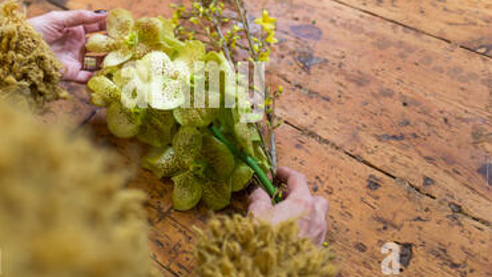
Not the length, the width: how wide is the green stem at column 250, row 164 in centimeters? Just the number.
0.9
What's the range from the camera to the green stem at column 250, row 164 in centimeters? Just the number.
80.2
